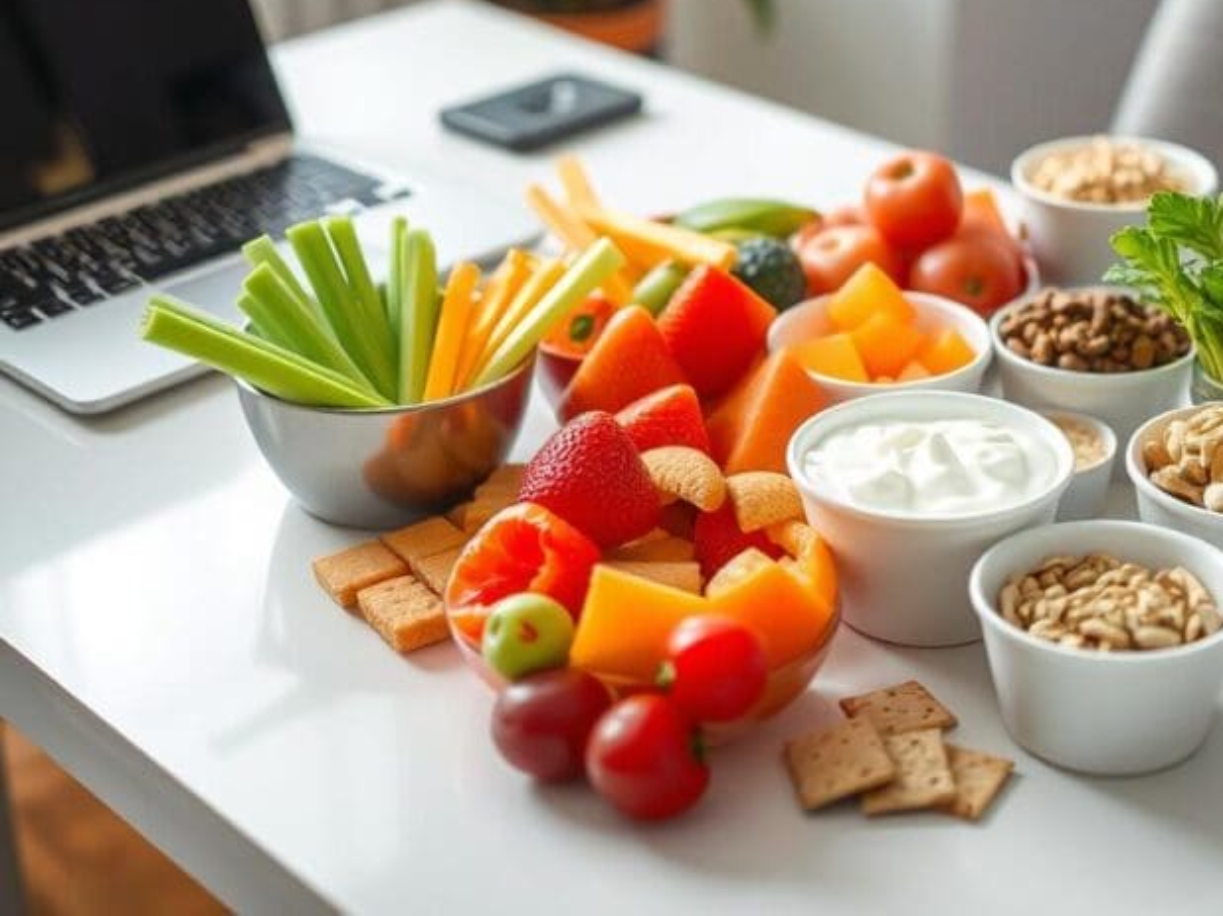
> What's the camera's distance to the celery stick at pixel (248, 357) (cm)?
Depth: 119.5 centimeters.
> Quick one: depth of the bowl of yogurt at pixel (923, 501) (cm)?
Maybe 115.0 centimeters.
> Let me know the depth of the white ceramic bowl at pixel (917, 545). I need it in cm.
It's 113.5 centimeters away.
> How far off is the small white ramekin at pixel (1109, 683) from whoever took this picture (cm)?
It's about 106.9 centimeters away.
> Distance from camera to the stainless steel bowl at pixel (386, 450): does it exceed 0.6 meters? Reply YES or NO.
YES
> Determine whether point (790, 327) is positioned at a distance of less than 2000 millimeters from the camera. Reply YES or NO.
YES
